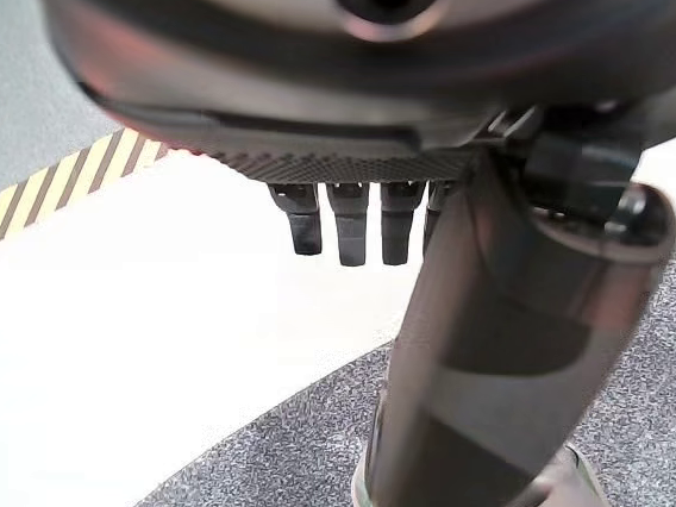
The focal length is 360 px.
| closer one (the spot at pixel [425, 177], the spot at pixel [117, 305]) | spot at pixel [425, 177] |
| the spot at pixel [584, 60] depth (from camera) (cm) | 4.6 |
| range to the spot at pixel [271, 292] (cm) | 56.3 |
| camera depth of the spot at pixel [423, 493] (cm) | 8.3 |
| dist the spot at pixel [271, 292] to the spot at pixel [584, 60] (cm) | 54.0 |
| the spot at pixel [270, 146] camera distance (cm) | 7.6 |
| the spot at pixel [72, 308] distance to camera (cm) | 62.9 |
